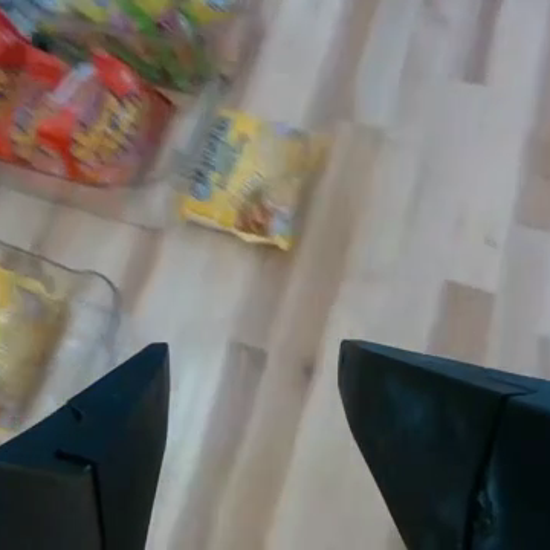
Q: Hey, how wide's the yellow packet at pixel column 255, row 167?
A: Around 107 millimetres, I'd say.
